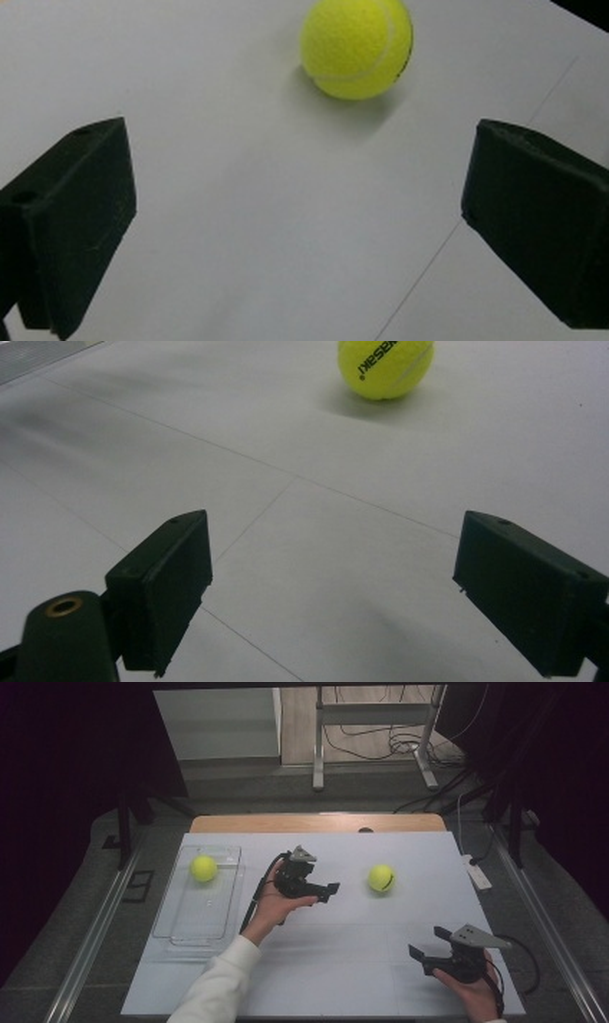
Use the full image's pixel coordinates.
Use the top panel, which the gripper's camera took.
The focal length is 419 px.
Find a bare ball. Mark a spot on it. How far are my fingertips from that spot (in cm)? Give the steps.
Where the fingertips would meet: at (290, 160), depth: about 10.8 cm
Bare ball: at (356, 41), depth: about 22.0 cm
Ahead = object depth - fingertip depth = 22.0 - 10.8 = 11.2 cm
Right of the fingertips: about 3.9 cm
Down from the fingertips: about -6.8 cm
Straight-line distance = sqrt(ahead^2 + right^2 + down^2) = sqrt(11.2^2 + 3.9^2 + (-6.8)^2) = 13.7 cm
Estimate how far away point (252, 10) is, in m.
0.301
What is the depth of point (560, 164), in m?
0.076
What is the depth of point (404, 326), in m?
0.195
